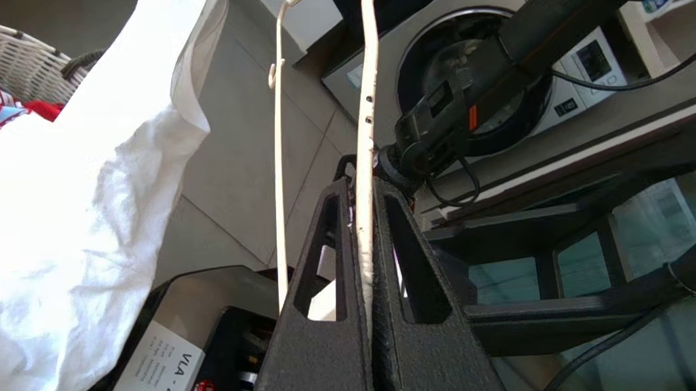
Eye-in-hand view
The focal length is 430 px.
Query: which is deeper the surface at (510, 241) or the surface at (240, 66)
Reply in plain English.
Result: Ranking the surface at (510, 241) and the surface at (240, 66) by depth, the farther comes out as the surface at (240, 66).
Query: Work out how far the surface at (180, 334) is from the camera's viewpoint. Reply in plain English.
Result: The surface at (180, 334) is at a depth of 589 millimeters.
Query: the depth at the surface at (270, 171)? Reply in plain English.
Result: The z-distance from the camera to the surface at (270, 171) is 1237 millimeters.
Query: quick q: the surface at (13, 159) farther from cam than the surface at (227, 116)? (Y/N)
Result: N.
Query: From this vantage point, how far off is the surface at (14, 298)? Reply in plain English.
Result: From the viewpoint of this photo, the surface at (14, 298) is 353 millimeters away.
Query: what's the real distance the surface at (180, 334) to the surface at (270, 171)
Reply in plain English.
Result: The distance from the surface at (180, 334) to the surface at (270, 171) is 701 millimeters.
